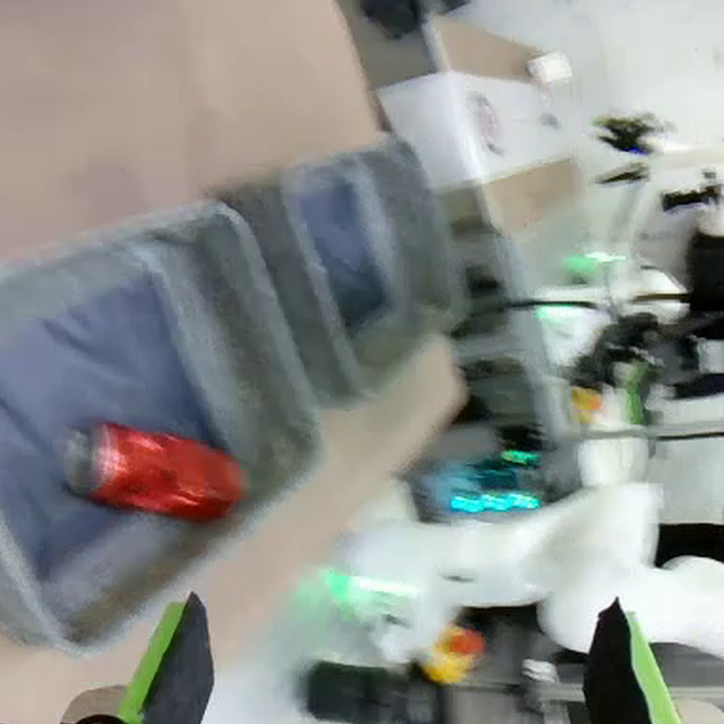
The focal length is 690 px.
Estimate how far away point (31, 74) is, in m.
0.504
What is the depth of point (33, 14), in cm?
50.2
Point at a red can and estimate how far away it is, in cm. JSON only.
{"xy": [122, 467], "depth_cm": 48.2}
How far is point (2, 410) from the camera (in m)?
0.461
